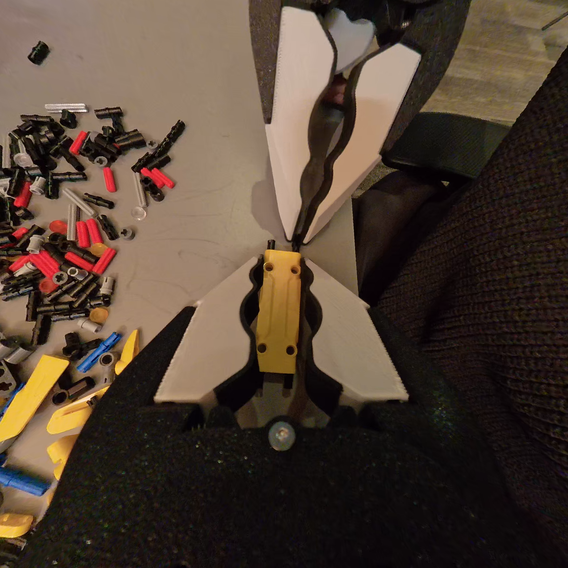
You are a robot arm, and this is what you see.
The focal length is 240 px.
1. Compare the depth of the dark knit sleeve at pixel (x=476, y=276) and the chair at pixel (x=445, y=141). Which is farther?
chair
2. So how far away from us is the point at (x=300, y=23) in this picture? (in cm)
9.9
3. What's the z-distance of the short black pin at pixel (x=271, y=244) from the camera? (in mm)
153
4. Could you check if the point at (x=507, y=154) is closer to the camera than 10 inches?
Yes.
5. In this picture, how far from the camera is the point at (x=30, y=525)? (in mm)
107
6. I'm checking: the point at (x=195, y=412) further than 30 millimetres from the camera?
Yes.
